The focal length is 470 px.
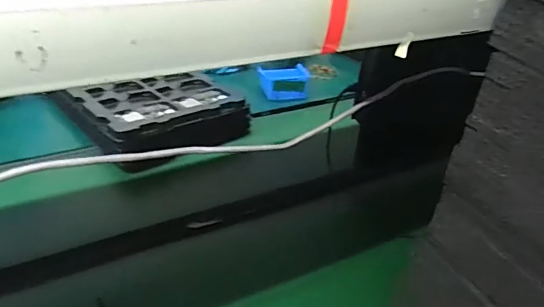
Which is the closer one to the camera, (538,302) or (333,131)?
(538,302)

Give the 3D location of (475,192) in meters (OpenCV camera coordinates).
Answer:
(0.215, 0.041, 0.493)

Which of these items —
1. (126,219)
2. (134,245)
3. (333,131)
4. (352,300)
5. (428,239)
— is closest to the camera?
(428,239)

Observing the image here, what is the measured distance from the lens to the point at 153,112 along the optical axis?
3.368ft

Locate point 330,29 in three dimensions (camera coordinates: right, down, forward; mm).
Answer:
(46, -98, 367)

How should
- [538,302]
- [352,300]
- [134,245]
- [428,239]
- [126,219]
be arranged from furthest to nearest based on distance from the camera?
[126,219] → [134,245] → [352,300] → [428,239] → [538,302]

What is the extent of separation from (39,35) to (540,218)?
1.427 ft

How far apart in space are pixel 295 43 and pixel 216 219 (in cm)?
56.9

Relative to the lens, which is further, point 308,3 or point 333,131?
point 333,131

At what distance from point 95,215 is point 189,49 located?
83.9 cm

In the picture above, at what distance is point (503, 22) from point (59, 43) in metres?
0.404

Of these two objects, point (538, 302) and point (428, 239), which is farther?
point (428, 239)

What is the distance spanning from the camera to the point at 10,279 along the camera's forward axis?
69.5cm

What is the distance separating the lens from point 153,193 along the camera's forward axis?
1086mm

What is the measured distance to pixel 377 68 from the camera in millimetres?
824

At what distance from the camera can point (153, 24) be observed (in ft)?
0.961

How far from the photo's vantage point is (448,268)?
534 millimetres

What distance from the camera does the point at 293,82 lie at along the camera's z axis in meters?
1.269

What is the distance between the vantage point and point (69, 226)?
1.028m

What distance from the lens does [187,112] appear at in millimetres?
1029

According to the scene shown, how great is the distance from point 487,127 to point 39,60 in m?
0.407

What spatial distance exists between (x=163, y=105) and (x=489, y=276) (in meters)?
0.787

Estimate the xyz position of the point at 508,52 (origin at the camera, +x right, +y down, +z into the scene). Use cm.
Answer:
(22.7, -9.7, 44.9)
